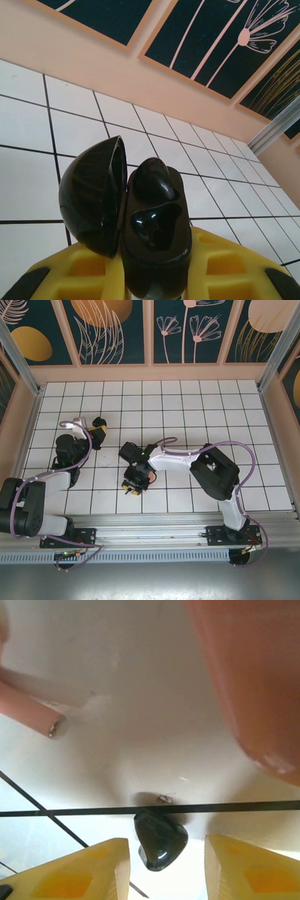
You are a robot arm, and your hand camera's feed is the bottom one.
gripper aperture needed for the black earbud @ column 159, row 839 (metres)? 0.015 metres
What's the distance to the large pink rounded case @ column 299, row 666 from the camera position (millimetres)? 46 millimetres
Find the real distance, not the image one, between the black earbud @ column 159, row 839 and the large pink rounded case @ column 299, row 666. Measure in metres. 0.061 metres
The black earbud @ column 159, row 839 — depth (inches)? 3.4 inches
